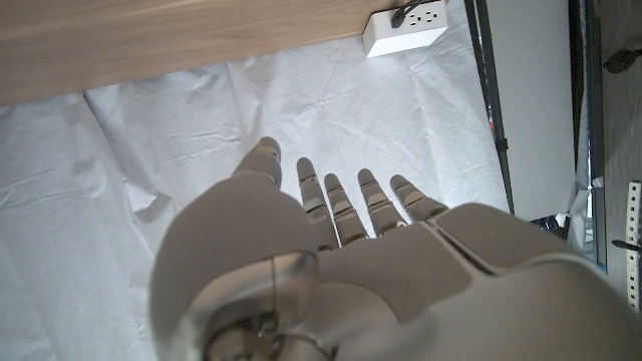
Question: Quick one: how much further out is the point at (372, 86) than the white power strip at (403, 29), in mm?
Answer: 72 millimeters

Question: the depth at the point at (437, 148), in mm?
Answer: 501 millimeters

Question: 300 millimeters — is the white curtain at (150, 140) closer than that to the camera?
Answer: no

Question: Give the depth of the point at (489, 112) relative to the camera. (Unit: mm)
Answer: 513 millimeters

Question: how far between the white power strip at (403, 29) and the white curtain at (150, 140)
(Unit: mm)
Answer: 551 millimeters

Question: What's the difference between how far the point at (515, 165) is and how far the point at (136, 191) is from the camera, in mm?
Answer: 803 millimeters

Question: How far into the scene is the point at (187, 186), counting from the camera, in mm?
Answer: 492 millimeters

